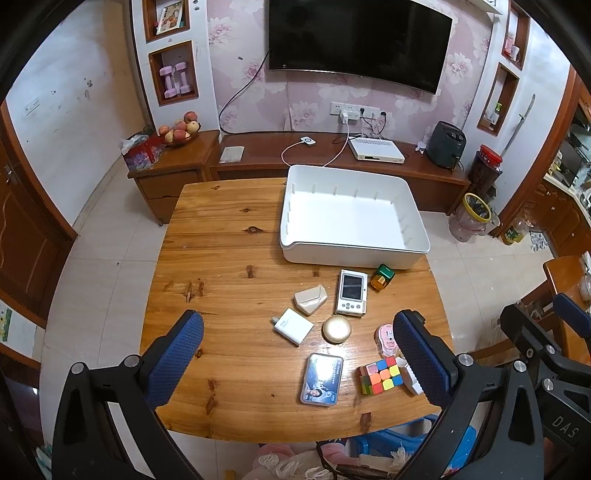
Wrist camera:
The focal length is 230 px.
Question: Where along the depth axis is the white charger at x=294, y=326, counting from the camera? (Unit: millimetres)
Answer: About 365 millimetres

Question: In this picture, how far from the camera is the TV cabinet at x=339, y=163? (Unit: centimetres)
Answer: About 115.7 centimetres

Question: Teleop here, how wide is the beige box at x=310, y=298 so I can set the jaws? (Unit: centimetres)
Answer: About 4.3 centimetres

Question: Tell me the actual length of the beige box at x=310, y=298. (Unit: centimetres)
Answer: About 6.1 centimetres

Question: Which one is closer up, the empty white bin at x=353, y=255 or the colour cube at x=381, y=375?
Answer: The colour cube

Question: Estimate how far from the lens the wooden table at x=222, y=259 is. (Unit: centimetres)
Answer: About 46.5 centimetres

